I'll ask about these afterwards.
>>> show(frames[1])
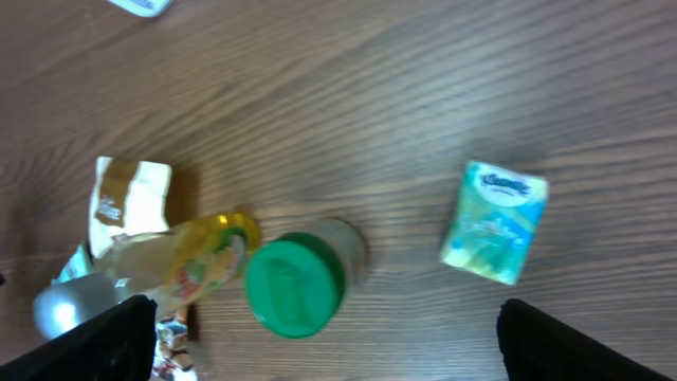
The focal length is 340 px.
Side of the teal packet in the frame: right.
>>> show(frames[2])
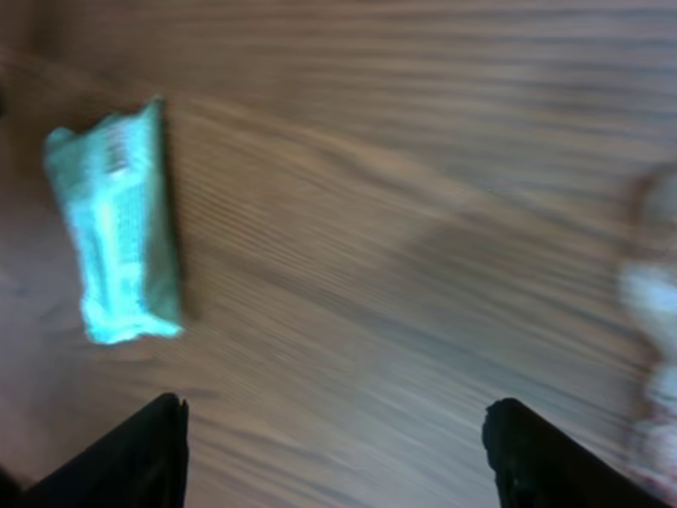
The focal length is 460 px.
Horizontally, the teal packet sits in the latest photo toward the left.
